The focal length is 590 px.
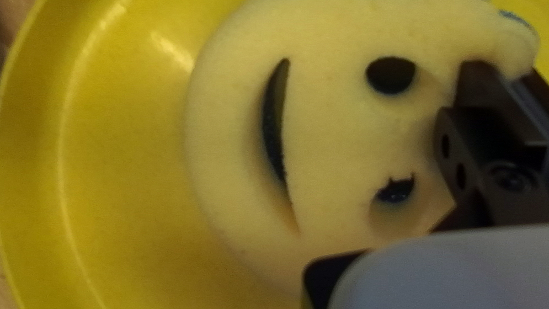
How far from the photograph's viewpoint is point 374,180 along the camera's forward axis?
17.1 cm

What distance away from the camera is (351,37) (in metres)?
0.16

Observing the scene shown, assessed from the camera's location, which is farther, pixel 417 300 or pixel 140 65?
pixel 140 65

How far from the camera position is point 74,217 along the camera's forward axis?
229 mm

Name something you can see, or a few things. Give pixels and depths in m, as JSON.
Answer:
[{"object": "yellow plate", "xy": [94, 187], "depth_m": 0.224}]

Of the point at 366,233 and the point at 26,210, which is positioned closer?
the point at 366,233

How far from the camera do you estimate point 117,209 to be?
0.741 ft

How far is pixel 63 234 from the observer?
23.0 cm

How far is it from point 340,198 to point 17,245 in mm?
123

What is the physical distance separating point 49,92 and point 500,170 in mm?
156

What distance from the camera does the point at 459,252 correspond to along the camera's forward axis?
0.254 feet

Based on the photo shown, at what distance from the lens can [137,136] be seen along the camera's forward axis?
21.5cm

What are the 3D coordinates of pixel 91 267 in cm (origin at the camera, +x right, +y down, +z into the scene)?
(-7.3, 4.5, 23.5)

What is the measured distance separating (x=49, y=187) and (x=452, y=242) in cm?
18.1

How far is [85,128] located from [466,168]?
143 millimetres

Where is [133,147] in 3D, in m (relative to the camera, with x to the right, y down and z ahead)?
(-0.053, -0.003, 0.217)

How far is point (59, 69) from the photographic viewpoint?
0.668ft
